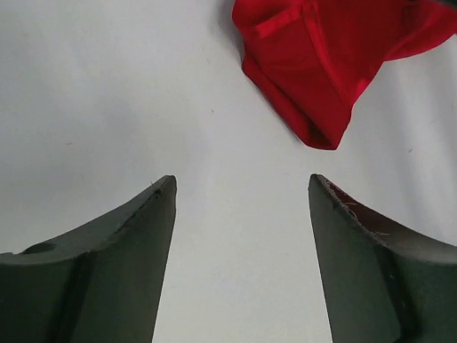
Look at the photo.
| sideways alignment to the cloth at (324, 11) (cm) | 6.1 to the right |
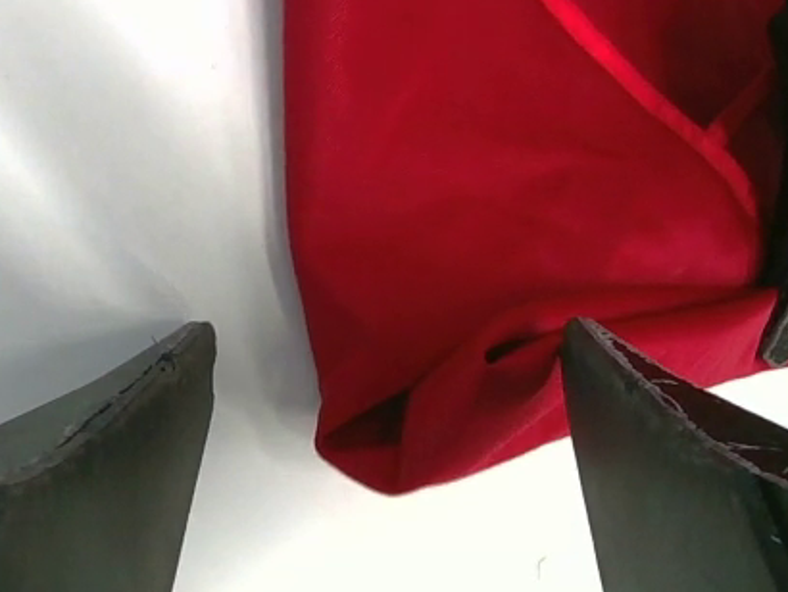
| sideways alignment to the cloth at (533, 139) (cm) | 3.9 to the right |
